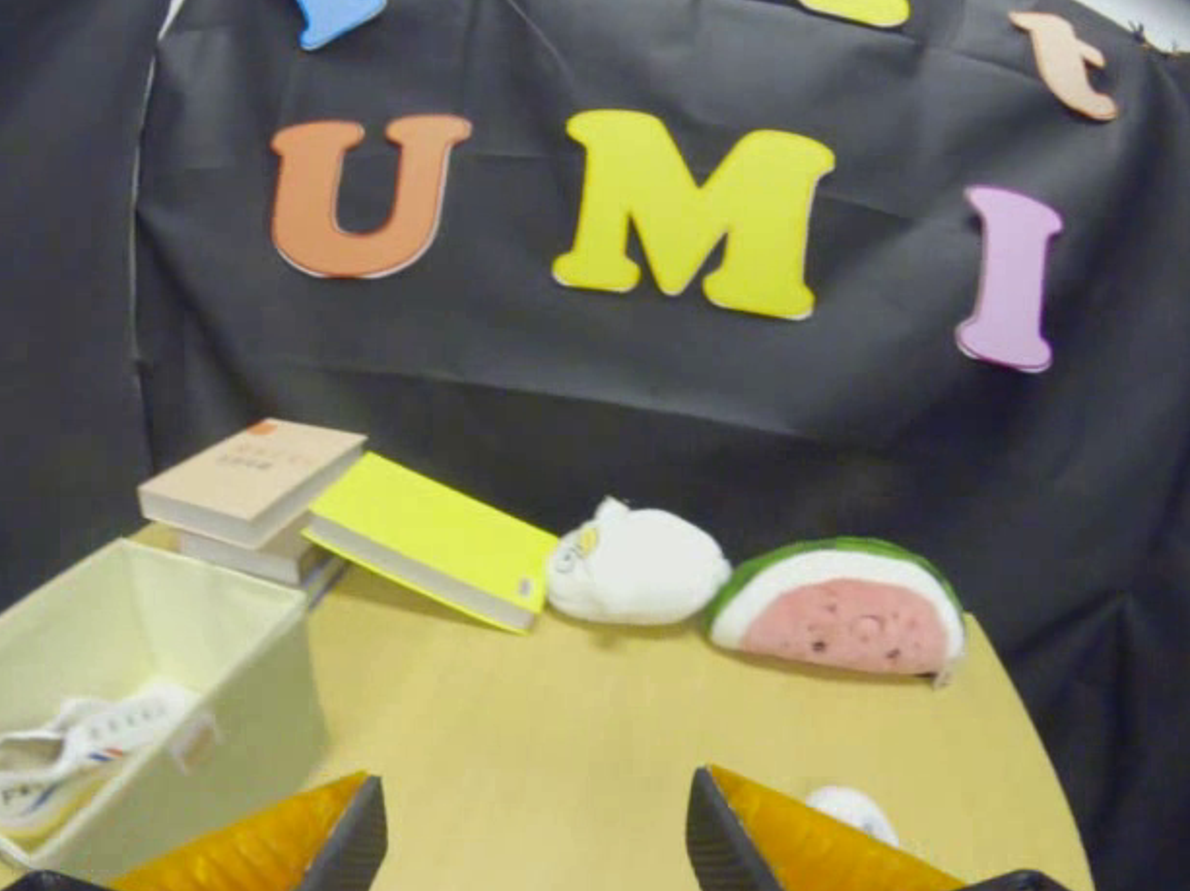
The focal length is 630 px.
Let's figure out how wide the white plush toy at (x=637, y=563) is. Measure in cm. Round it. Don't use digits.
nineteen centimetres
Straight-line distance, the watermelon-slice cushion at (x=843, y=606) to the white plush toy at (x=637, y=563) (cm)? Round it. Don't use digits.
twenty-three centimetres
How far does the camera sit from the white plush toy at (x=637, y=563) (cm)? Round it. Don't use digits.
sixty-four centimetres
